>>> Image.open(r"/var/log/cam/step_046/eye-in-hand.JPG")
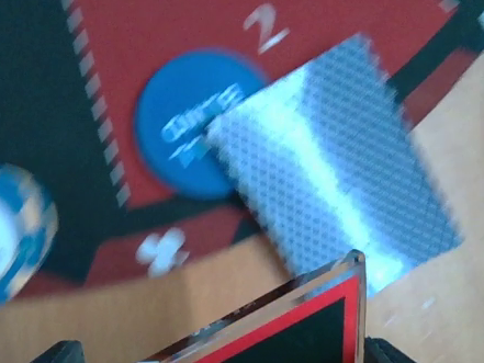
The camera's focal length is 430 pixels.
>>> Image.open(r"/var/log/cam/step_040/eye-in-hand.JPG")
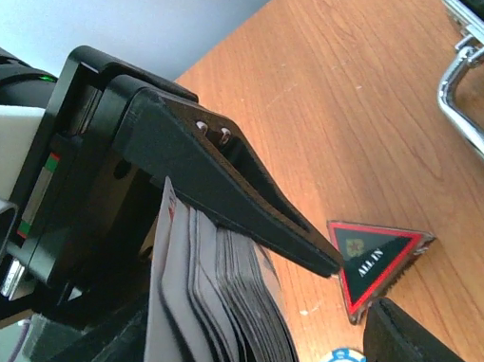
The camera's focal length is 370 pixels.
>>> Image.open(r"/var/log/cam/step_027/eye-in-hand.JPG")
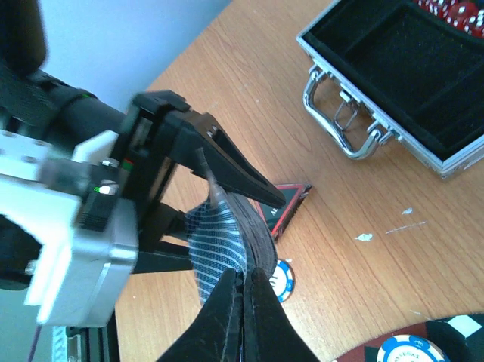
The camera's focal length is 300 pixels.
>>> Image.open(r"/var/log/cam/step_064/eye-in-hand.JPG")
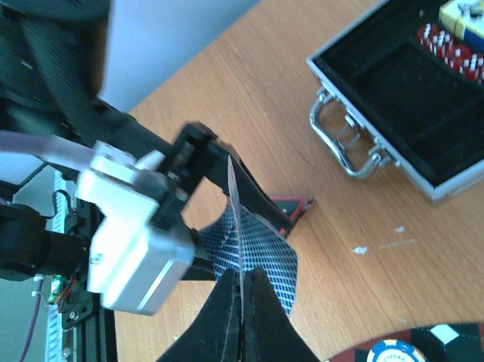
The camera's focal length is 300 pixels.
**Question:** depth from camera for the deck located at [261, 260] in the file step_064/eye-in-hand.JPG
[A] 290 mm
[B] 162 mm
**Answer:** B

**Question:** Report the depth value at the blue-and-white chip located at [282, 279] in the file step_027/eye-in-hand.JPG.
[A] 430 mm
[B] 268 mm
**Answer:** B

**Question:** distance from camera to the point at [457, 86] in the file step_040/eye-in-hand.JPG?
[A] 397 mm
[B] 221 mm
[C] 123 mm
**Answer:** B

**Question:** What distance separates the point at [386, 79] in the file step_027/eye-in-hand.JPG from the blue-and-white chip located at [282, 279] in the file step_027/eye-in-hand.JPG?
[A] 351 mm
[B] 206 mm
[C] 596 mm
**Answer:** B

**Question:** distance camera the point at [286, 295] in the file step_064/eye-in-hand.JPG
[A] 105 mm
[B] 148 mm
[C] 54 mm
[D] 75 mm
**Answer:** B

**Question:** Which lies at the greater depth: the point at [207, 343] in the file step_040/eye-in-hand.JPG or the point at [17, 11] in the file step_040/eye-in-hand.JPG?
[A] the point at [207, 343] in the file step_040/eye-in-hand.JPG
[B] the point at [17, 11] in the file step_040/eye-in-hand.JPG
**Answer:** B

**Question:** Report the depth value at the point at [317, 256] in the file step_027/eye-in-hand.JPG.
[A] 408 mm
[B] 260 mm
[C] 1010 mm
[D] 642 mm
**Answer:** B

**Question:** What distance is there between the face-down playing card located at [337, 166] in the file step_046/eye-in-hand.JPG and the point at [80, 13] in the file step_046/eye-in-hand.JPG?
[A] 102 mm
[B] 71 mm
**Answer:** A

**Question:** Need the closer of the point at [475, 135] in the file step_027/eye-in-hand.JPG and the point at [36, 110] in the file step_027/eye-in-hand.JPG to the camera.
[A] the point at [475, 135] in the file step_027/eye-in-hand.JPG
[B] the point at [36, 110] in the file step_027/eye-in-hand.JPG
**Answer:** B

